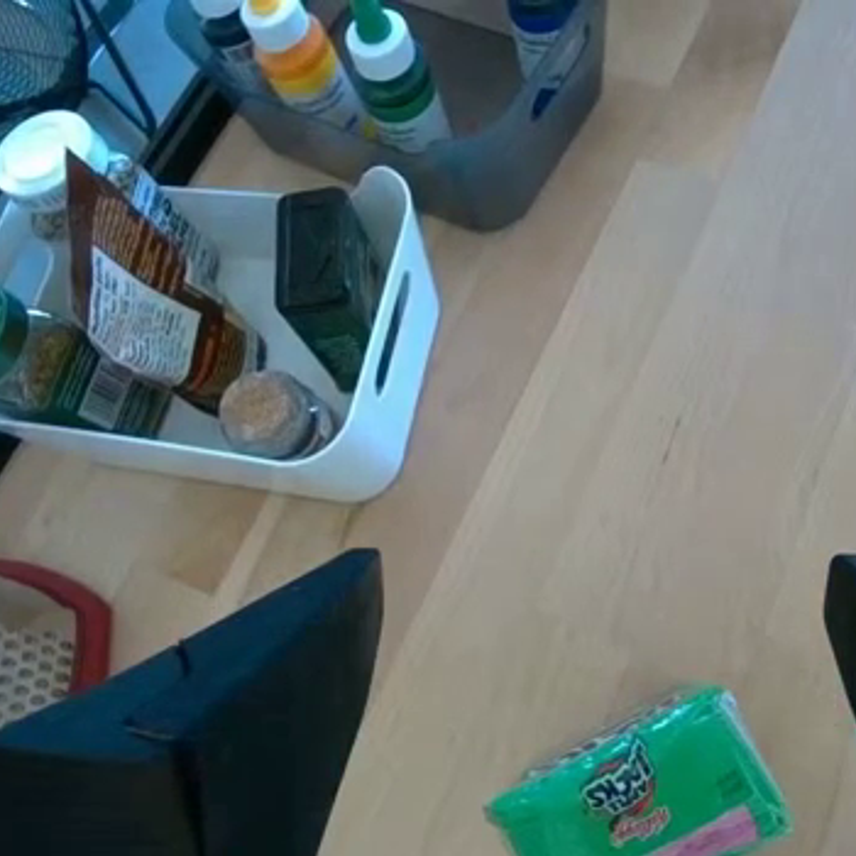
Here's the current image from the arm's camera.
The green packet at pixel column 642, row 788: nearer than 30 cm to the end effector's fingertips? yep
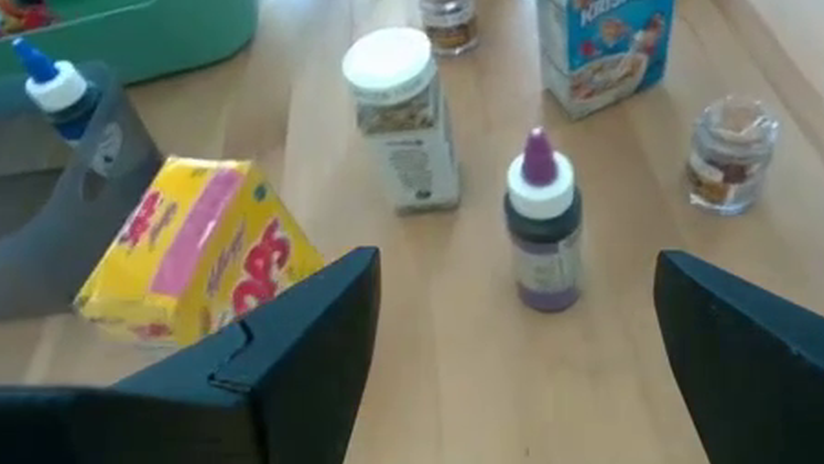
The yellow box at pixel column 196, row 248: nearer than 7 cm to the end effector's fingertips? nope
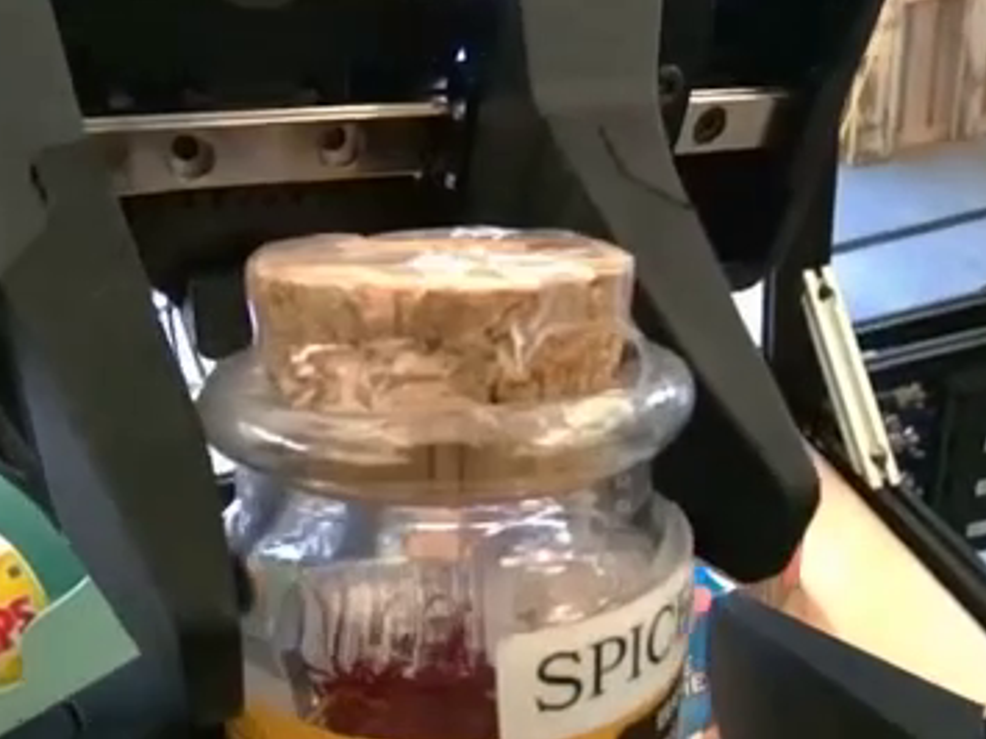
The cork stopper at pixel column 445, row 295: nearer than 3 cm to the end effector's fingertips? nope
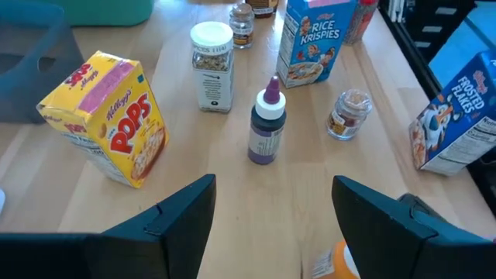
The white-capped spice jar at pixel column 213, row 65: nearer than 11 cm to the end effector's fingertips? nope
